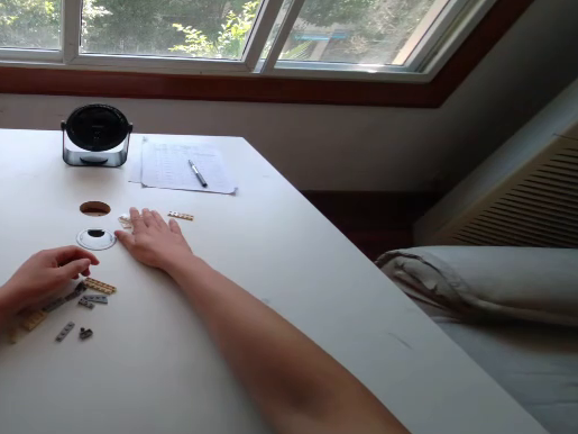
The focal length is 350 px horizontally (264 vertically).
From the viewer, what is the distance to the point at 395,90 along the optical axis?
6.446 feet

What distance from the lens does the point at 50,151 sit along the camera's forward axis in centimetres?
75.6

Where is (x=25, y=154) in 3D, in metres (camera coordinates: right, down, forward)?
(-0.598, -0.197, 0.703)

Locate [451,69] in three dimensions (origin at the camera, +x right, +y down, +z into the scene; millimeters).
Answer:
(635, -854, 1986)

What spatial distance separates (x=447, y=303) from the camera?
52.00 inches

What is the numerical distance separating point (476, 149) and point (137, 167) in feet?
7.53

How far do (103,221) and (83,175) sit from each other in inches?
8.53

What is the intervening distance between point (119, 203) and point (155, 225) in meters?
0.12

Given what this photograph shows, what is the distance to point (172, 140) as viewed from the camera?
3.139 feet

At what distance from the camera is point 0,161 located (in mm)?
644

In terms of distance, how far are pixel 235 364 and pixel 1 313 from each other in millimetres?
258

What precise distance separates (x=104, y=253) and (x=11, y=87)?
1.33m

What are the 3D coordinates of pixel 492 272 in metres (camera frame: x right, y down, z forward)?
(0.454, 0.176, 1.304)

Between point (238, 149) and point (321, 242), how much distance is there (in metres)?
0.45

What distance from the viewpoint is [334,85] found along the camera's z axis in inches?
70.77

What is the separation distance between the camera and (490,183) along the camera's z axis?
215.6 centimetres

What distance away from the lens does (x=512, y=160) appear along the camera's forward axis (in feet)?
7.13

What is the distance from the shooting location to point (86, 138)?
0.64m
